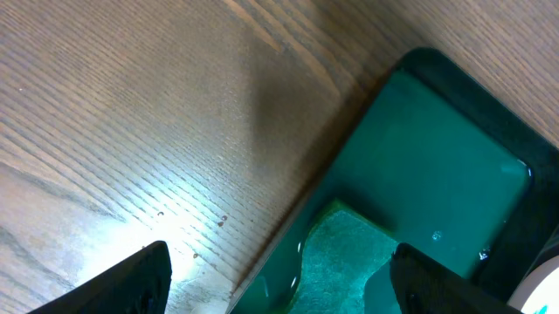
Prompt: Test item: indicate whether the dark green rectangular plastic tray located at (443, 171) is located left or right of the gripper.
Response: The dark green rectangular plastic tray located at (443, 171)? right.

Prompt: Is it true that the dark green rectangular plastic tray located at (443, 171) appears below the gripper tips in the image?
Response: No.

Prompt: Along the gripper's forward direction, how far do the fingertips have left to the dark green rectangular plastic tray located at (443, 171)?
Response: Around 15.1 cm to go.

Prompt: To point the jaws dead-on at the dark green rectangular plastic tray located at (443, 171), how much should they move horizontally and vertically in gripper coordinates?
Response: The alignment correction needed for the dark green rectangular plastic tray located at (443, 171) in the gripper frame is 14.5 cm to the right and 5.0 cm down.

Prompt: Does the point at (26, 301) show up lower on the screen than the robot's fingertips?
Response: Yes.

